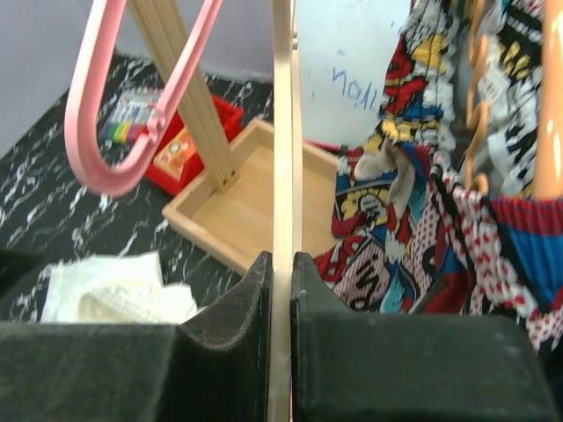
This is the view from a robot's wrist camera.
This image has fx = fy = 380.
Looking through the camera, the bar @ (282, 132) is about 140 millimeters away.
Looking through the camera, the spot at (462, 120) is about 269 millimeters away.
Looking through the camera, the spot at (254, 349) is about 64 millimeters away.
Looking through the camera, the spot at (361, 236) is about 500 millimeters away.
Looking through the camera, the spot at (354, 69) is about 614 millimeters away.
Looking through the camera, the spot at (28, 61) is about 795 millimeters away.
